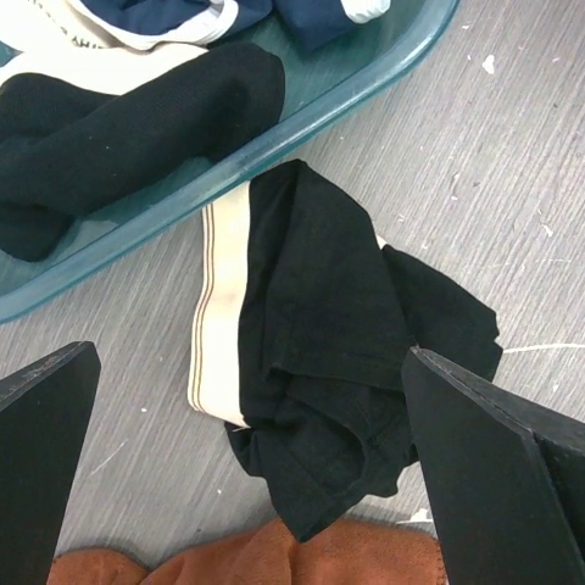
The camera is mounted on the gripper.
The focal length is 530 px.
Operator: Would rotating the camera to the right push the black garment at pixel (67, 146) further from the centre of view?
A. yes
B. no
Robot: A
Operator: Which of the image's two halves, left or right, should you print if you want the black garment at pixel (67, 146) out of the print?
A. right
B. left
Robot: A
